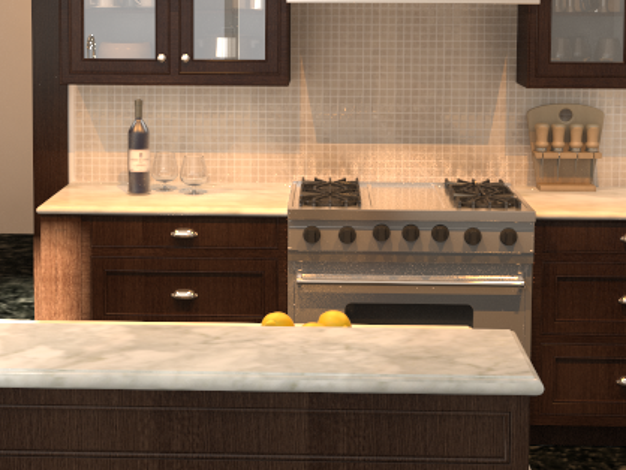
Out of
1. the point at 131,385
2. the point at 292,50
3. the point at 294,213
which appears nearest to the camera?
the point at 131,385

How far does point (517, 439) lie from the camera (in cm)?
227

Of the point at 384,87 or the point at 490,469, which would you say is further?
the point at 384,87

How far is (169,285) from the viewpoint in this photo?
5.01 metres

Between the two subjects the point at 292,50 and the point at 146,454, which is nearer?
the point at 146,454

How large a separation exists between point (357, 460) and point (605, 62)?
3.22 metres

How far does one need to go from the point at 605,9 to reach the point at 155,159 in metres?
1.87

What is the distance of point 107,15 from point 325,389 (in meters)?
3.20

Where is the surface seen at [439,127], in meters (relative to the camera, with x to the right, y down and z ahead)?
(0.52, -0.45, 5.48)

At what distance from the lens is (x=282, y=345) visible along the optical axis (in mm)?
2411

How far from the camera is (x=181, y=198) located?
513 cm

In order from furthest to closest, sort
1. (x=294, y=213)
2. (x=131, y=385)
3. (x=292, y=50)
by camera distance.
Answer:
(x=292, y=50) → (x=294, y=213) → (x=131, y=385)

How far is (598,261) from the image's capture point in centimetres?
497

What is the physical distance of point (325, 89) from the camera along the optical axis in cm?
546

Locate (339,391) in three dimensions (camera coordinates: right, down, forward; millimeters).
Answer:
(43, 257, 2241)

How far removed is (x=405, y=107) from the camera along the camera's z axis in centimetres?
547

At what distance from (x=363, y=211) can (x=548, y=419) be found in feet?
3.49

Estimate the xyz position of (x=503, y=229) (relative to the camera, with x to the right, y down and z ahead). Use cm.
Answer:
(70, -2, 489)

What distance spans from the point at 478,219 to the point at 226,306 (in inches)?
39.2

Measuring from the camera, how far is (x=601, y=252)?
16.3ft

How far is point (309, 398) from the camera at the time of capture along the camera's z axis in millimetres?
2257

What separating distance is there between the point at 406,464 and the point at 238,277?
9.10ft
